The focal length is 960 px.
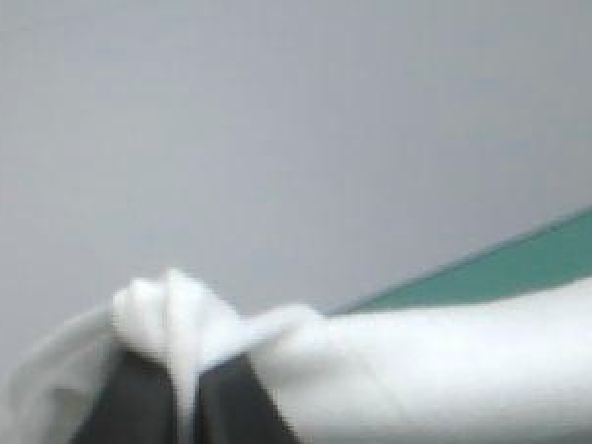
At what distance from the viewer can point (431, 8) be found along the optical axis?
8.168ft

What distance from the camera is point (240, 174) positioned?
198.4 centimetres

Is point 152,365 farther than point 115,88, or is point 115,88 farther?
point 115,88

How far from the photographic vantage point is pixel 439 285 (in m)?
0.659

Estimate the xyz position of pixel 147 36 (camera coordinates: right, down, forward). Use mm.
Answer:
(-370, -465, 2358)

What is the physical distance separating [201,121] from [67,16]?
22.95 inches

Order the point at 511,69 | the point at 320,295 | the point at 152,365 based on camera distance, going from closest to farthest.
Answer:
1. the point at 152,365
2. the point at 320,295
3. the point at 511,69

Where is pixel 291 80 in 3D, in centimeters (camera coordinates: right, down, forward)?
(-1.1, -32.9, 223.3)

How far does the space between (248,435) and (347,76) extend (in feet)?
7.198

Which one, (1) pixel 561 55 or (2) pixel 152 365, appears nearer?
(2) pixel 152 365

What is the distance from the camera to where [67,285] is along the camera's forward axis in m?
1.746

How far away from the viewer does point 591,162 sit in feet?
6.759

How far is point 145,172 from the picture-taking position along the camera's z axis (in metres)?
1.981

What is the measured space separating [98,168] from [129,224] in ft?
0.619

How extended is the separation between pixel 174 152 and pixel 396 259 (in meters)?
0.530

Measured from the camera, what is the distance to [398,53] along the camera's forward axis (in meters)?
2.330

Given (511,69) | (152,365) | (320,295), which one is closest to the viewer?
(152,365)

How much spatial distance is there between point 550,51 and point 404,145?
0.532 meters

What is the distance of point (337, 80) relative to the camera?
2239mm

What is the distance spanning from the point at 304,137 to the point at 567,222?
4.545ft

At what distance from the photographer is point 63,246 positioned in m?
1.815

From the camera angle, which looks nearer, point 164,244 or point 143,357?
point 143,357

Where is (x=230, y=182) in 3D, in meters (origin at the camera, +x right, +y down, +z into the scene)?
(-0.132, -0.081, 1.962)
